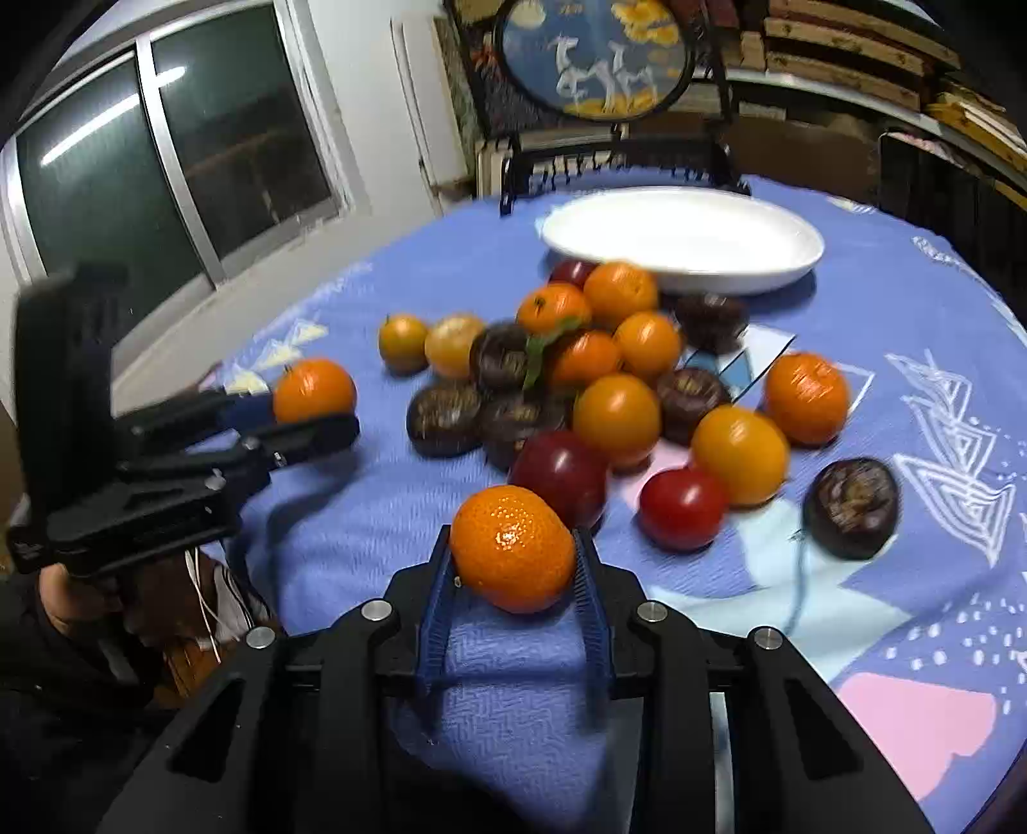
Q1. Tell me the width of the smaller orange at <511, 547> in the real world.
(A) 6.0cm
(B) 3.8cm
A1. (B) 3.8cm

